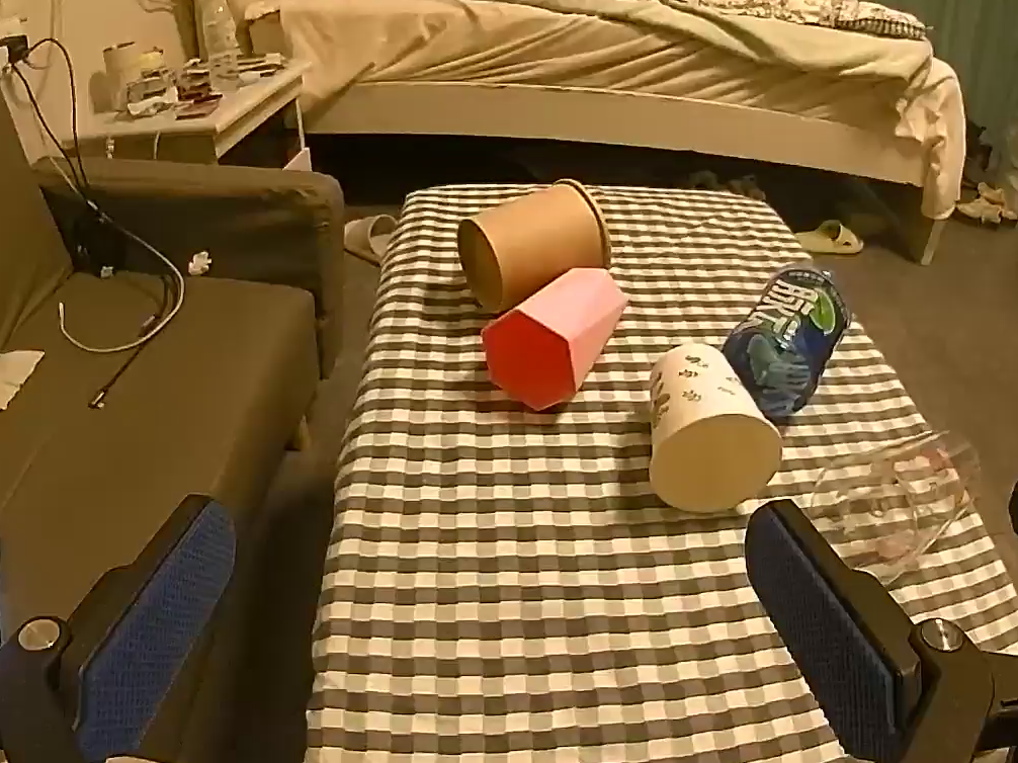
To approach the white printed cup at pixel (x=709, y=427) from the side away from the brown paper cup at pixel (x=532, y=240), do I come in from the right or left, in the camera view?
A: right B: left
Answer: A
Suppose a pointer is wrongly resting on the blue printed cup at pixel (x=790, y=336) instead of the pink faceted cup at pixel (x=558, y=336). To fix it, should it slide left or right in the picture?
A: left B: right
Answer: A
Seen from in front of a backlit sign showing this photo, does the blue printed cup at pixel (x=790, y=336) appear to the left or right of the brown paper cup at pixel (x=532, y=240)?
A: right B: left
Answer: A
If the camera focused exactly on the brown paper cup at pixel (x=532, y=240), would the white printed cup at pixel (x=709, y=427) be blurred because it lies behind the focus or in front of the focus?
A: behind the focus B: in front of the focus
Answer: B
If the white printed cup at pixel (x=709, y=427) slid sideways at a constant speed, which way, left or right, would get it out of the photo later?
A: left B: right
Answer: A
